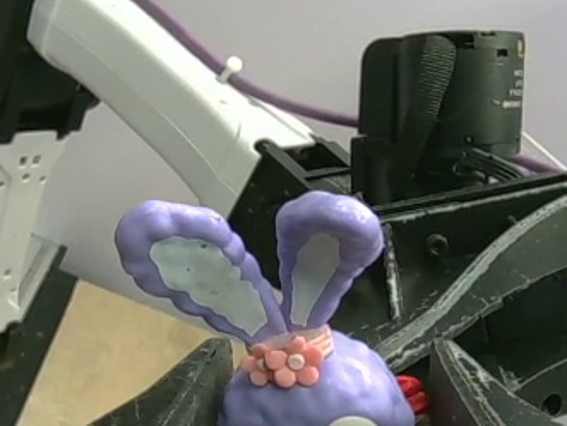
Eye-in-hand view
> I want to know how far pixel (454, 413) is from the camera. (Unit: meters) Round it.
0.11 meters
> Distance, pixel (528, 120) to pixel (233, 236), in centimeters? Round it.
75 centimeters
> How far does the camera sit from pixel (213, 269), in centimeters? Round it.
10 centimeters
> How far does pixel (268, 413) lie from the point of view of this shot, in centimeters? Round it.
11 centimeters
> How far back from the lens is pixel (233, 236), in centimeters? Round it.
10 centimeters
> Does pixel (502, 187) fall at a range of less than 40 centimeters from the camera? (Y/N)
Y
